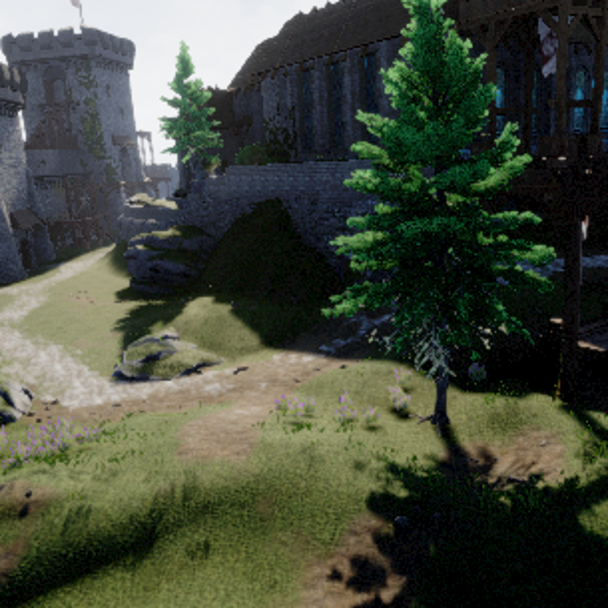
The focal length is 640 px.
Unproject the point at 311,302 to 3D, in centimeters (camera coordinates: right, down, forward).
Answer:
(39, -7, 3065)

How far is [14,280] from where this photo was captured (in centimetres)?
5119

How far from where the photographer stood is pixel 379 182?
579 inches

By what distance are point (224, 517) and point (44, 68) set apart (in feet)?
242

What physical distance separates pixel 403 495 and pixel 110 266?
145 feet

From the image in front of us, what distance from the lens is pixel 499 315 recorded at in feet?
47.4

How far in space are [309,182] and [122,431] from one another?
19.3 metres

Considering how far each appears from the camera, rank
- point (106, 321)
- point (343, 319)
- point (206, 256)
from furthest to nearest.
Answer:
point (206, 256) → point (106, 321) → point (343, 319)

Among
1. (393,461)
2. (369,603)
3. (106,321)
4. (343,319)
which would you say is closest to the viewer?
(369,603)

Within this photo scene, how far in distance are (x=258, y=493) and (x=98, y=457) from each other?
4742 mm

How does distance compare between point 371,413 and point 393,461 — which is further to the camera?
point 371,413

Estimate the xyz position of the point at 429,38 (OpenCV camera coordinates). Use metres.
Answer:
(2.91, -6.11, 14.91)

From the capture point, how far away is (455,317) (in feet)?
49.4

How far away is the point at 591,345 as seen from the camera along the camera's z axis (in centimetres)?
1844

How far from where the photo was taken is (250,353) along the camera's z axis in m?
27.4

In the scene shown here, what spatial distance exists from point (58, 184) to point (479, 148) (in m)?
50.8

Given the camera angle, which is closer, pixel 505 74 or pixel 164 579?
pixel 164 579

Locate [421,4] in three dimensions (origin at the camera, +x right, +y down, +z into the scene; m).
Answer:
(2.74, -6.95, 15.04)

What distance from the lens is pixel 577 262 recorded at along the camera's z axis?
1648cm

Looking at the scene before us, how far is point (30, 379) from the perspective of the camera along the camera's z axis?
26306 mm

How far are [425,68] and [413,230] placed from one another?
12.5 feet

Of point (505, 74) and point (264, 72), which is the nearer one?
point (505, 74)

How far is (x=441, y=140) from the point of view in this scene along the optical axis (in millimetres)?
14308
